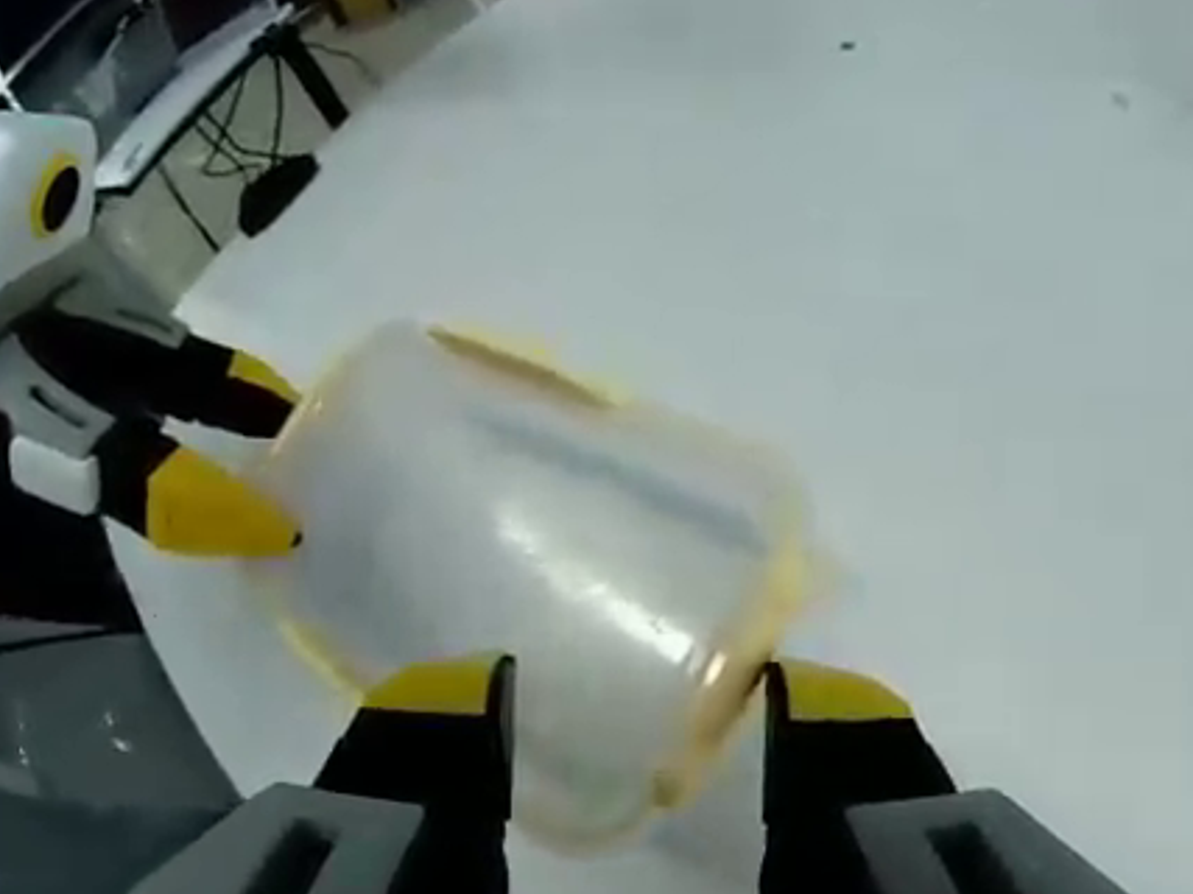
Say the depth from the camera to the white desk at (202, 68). Close to 48.7 cm.
